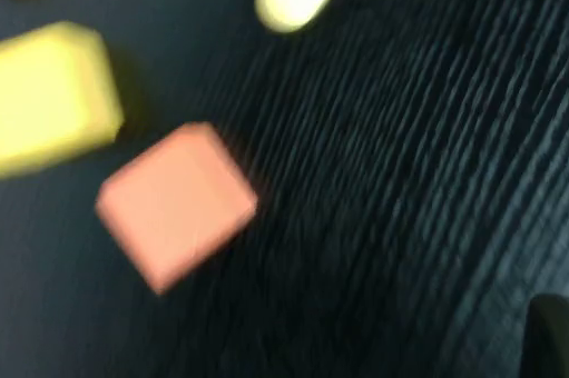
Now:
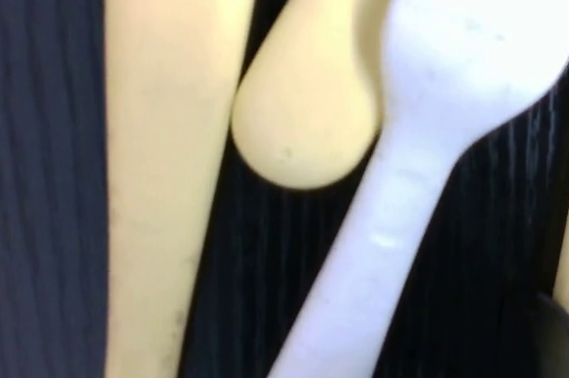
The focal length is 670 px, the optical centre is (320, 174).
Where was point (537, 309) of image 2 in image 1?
on the gripper
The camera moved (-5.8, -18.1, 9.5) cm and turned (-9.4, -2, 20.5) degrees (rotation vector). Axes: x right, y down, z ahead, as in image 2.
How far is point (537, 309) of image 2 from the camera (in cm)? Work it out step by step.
Match in image 1: it moves with the camera, so can't triangulate
Estimated depth ≈ 10.2 cm
